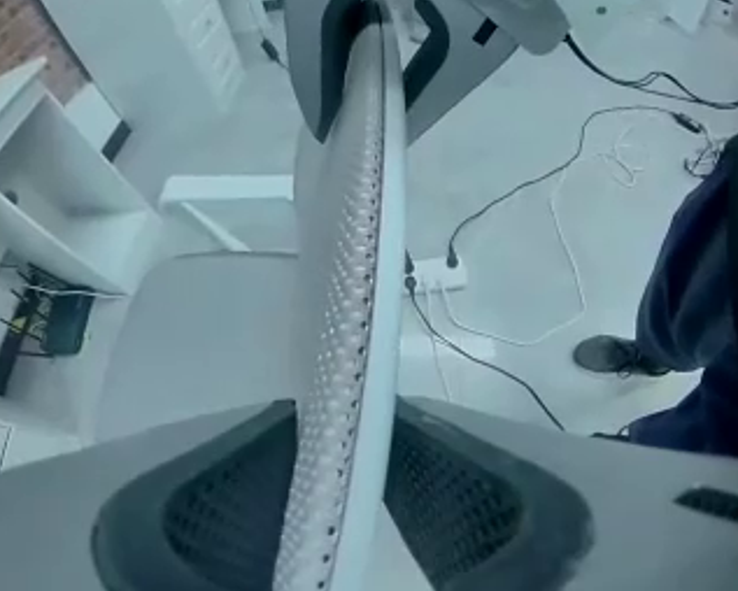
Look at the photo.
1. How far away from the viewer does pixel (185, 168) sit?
approx. 1.268 meters
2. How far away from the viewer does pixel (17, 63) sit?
approx. 0.780 meters
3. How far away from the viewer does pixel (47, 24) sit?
approx. 0.834 meters
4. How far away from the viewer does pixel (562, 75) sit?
approx. 1.293 meters
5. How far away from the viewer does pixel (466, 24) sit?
approx. 0.116 meters
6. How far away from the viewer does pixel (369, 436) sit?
approx. 0.091 meters
